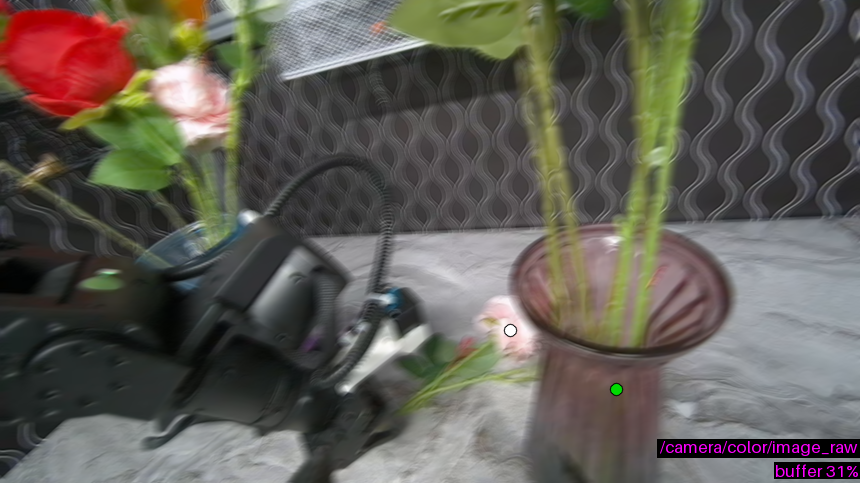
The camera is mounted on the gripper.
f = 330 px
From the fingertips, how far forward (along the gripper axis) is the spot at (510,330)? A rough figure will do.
10 inches
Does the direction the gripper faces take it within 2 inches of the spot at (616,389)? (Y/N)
N
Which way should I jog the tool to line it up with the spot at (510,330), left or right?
Right
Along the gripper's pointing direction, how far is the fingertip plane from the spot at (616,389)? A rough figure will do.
3 inches
